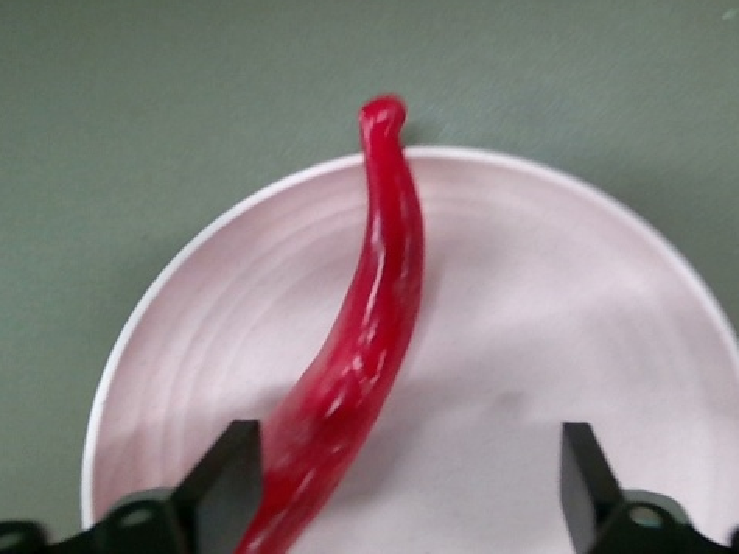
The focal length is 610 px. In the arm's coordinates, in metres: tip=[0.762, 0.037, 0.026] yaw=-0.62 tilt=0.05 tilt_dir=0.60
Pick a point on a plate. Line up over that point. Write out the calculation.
Plate: pixel (563, 312)
Going straight down, the gripper lands at: (416, 405)
Gap right in the picture ≈ 0.047 m
Gap up in the picture ≈ 0.029 m
Picture right, in the arm's axes = (cos(yaw), sin(yaw)) = (cos(-0.62), sin(-0.62)) = (0.814, -0.581)
Picture up, in the arm's axes = (-sin(yaw), cos(yaw)) = (0.581, 0.814)
Move = gap right × picture right + gap up × picture up = 0.047 × (0.814, -0.581) + 0.029 × (0.581, 0.814) = (0.055, -0.004) m
New position = tip + move = (0.762, 0.037) + (0.055, -0.004) = (0.817, 0.033) m
Length of the move = √(0.055² + (-0.004)²) = 0.055 m
Lined up already (within 0.02 m)? 0.055 ≥ 0.02, so no
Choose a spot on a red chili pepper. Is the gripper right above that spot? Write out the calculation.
Red chili pepper: pixel (318, 425)
Going straight down, the gripper lands at: (416, 405)
Gap right in the picture ≈ -0.026 m
Gap up in the picture ≈ 0.004 m
Picture right, in the arm's axes = (cos(yaw), sin(yaw)) = (cos(-0.62), sin(-0.62)) = (0.814, -0.581)
Picture up, in the arm's axes = (-sin(yaw), cos(yaw)) = (0.581, 0.814)
Move = gap right × picture right + gap up × picture up = -0.026 × (0.814, -0.581) + 0.004 × (0.581, 0.814) = (-0.019, 0.018) m
New position = tip + move = (0.762, 0.037) + (-0.019, 0.018) = (0.743, 0.055) m
Length of the move = √((-0.019)² + 0.018²) = 0.026 m
Lined up (within 0.02 m)? 0.026 ≥ 0.02, so no
